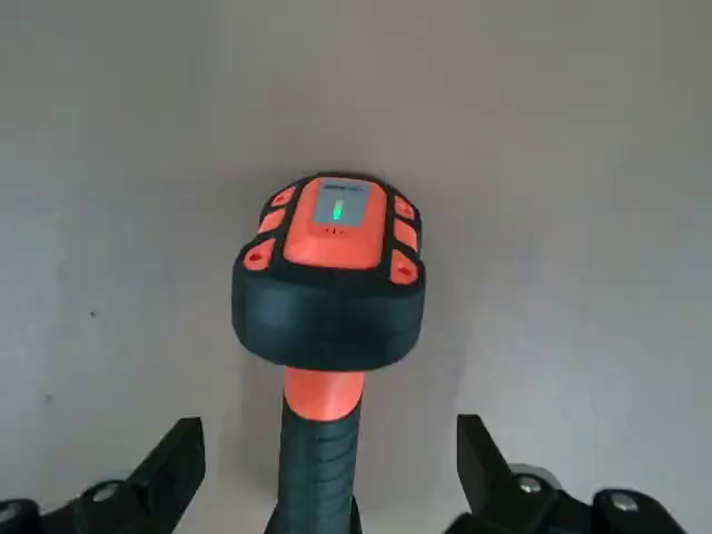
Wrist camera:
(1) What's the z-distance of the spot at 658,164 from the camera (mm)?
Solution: about 210 mm
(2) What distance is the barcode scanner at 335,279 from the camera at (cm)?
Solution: about 13.7 cm
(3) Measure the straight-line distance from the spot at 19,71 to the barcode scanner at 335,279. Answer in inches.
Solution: about 7.9 in
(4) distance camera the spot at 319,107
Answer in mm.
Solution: about 209 mm
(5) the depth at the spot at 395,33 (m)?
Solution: about 0.204 m
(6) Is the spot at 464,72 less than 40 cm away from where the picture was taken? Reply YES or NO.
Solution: YES
